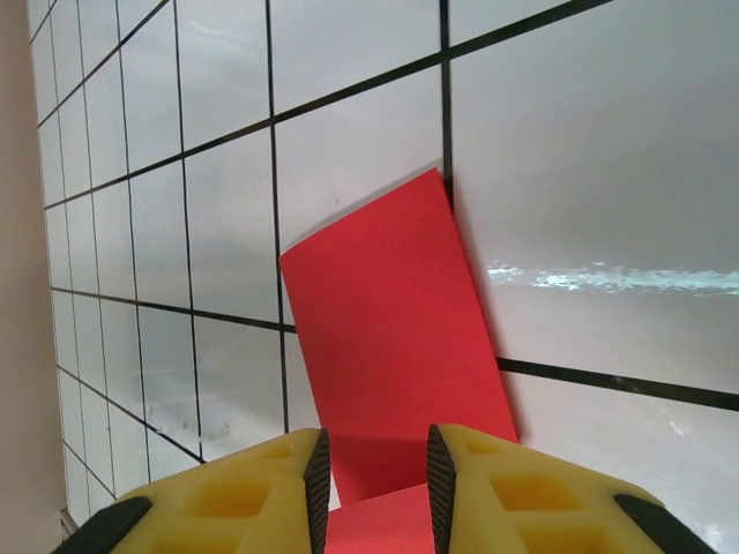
The spot at pixel x=207, y=188 is at a depth of 268 mm.
The spot at pixel x=413, y=428 is at a depth of 169 mm.
Straight-line distance, the spot at pixel x=243, y=85 to the spot at pixel x=232, y=367: 154 mm.
For the spot at pixel x=243, y=85 versus the spot at pixel x=691, y=349, the deeper object is the spot at pixel x=243, y=85.
